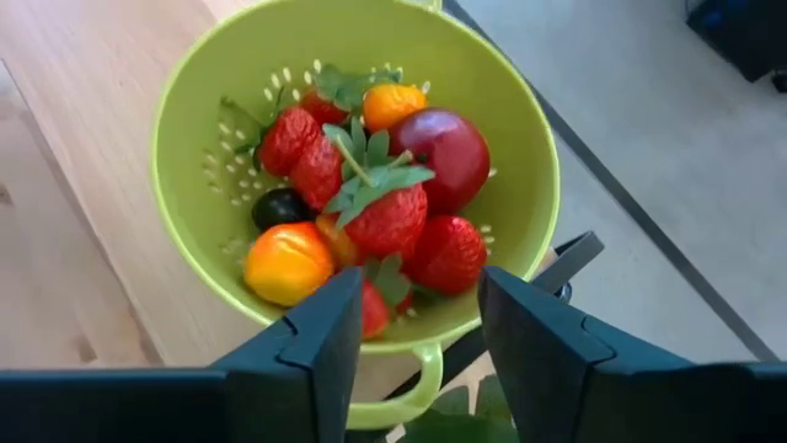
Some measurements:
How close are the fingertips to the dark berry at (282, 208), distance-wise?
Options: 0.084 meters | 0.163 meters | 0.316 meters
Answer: 0.084 meters
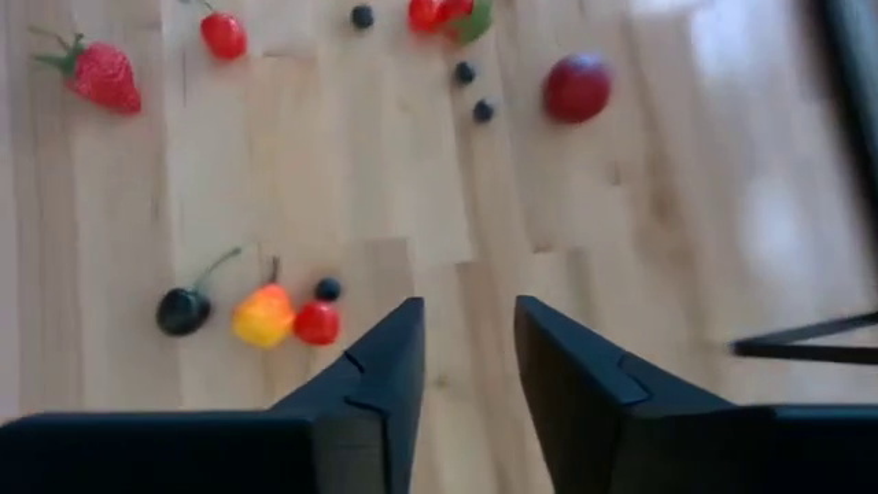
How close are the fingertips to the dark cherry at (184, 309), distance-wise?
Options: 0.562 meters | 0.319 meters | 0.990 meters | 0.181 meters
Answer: 0.181 meters
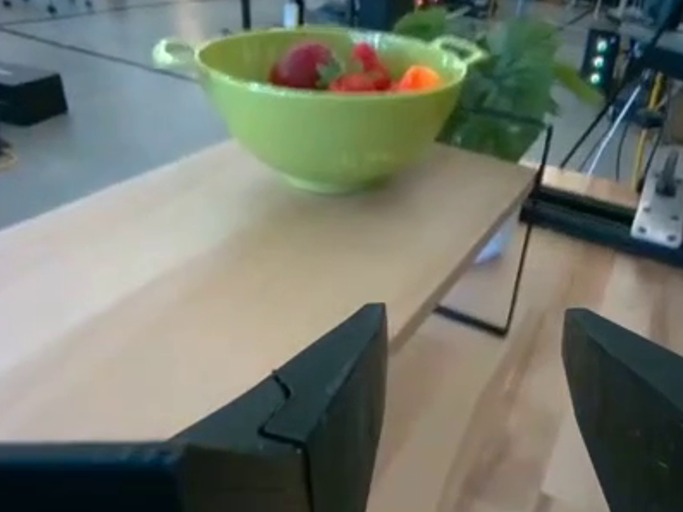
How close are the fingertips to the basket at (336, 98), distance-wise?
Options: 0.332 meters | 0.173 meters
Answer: 0.173 meters
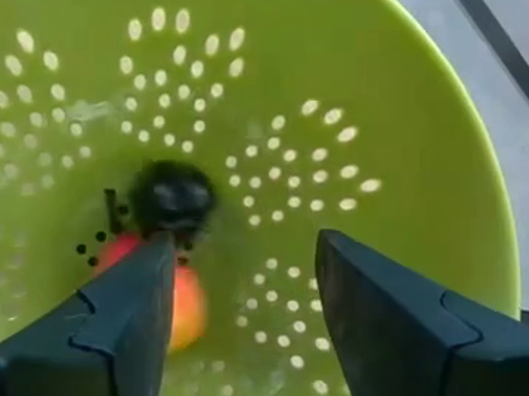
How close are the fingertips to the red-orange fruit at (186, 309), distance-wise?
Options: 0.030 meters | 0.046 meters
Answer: 0.046 meters
